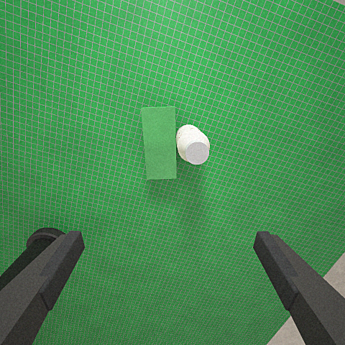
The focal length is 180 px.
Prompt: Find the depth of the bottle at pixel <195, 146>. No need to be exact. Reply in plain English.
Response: The distance from the camera to the bottle at pixel <195, 146> comes out to 23 centimeters.

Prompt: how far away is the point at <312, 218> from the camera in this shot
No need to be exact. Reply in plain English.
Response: The point at <312, 218> is at a depth of 41 centimeters.

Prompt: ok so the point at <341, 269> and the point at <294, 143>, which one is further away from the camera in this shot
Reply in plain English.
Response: As for the point at <341, 269> and the point at <294, 143>, the farther away is the point at <341, 269>.

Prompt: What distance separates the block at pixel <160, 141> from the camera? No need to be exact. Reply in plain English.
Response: The block at pixel <160, 141> appears at a camera distance of 30 centimeters.

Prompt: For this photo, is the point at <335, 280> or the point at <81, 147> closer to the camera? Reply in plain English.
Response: The nearer to the camera, of the point at <335, 280> and the point at <81, 147>, is the point at <81, 147>.

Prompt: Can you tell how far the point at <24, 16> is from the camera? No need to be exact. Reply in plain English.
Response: From where the picture was taken, the point at <24, 16> is about 26 centimeters away.

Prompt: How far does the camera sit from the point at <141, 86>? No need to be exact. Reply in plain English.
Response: From the viewpoint of this photo, the point at <141, 86> is 30 centimeters away.

